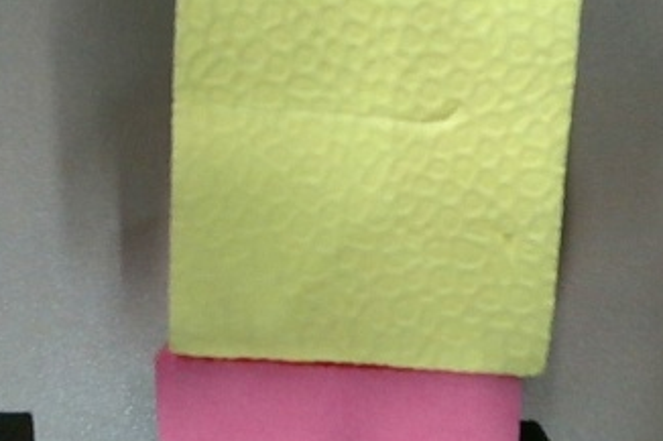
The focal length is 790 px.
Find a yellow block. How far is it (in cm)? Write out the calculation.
Position in the image: (373, 124)
Endpoints: (174, 159), (562, 182)
Size in the image = sqrt((562 - 174)^2 + (182 - 159)^2) = 389 px
Real size ≈ 6.0 cm
Depth = focal length * real size / size in the image = 790 * 6.0 / 389 = 12.2 cm
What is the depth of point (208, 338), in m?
0.12
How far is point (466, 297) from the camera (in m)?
0.12
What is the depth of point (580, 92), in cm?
17.6
